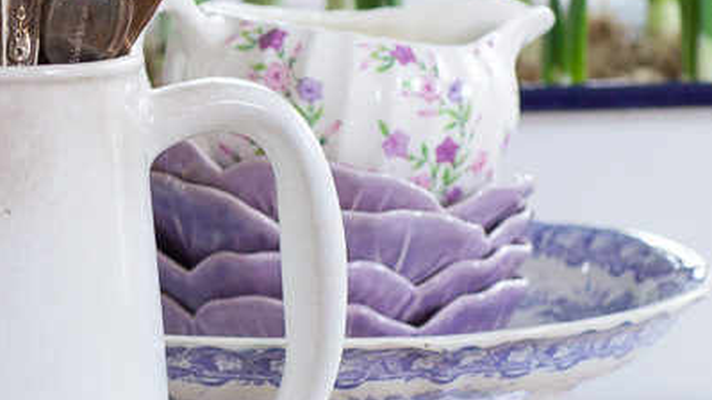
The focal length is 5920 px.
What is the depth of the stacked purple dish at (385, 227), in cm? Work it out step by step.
Edges: (156, 234), (530, 251)
Real size ≈ 10.0 cm
Apparent size = √((530 - 156)² + (251 - 234)²) = 374 px
Distance = focal length · real size / apparent size = 5920 · 10.0 / 374 = 158.3 cm
